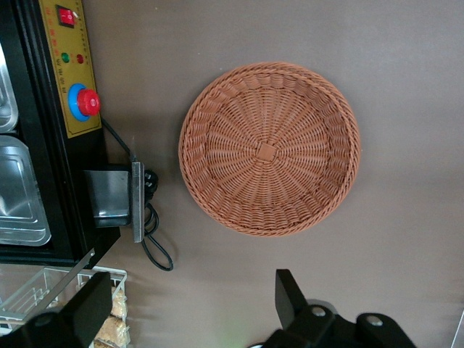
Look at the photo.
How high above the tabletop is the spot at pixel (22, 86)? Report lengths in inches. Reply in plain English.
Relative to the tabletop, the height of the spot at pixel (22, 86) is 5.3 inches.
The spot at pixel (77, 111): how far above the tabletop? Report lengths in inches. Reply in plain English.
Relative to the tabletop, the height of the spot at pixel (77, 111) is 3.3 inches.
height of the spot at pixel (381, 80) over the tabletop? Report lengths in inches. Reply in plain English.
The spot at pixel (381, 80) is 0.0 inches above the tabletop.
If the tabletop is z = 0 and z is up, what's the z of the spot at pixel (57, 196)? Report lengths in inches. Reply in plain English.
The spot at pixel (57, 196) is 5.3 inches above the tabletop.
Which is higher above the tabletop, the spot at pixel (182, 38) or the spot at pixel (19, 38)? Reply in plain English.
The one that's higher is the spot at pixel (19, 38).
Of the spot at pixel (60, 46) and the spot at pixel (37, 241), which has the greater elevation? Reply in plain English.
Of the spot at pixel (60, 46) and the spot at pixel (37, 241), the spot at pixel (37, 241) is higher.
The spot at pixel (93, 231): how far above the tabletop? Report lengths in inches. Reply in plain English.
Relative to the tabletop, the height of the spot at pixel (93, 231) is 3.7 inches.
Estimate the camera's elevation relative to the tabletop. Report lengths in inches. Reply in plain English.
The camera is 19.6 inches above the tabletop.
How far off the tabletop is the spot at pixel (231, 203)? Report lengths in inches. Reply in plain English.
Measured up from the tabletop, the spot at pixel (231, 203) is at 0.8 inches.
